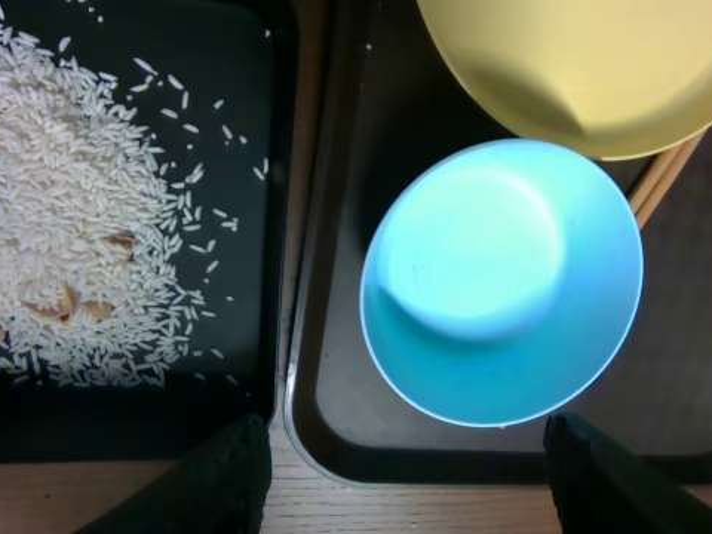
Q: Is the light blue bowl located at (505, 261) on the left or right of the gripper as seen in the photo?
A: Right.
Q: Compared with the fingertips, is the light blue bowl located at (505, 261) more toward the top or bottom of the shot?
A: Top.
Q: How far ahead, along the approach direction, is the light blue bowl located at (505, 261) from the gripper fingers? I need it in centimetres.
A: 14 centimetres.
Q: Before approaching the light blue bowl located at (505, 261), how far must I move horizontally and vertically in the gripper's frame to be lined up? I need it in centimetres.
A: 5 centimetres to the right; 3 centimetres down.
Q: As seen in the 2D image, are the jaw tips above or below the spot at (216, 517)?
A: Above.
